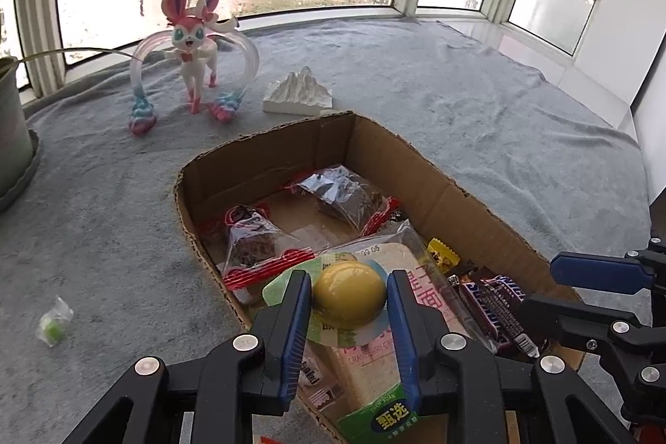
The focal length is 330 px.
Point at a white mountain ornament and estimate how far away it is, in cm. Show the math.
Position in the image: (299, 96)
Endpoints: (266, 90), (330, 90)
Size in pixels = 330 − 266 = 64 px
Physical size ≈ 7.8 cm
Depth = focal length × physical size / size in pixels = 330 × 7.8 / 64 = 40.2 cm
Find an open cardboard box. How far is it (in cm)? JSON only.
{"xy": [383, 139], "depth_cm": 27.4}
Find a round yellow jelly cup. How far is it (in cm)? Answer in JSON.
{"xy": [350, 295], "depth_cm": 11.4}
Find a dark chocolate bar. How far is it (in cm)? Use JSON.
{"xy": [496, 300], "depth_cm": 19.5}
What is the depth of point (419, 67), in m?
0.572
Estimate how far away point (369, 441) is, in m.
0.126
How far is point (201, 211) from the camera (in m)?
0.232
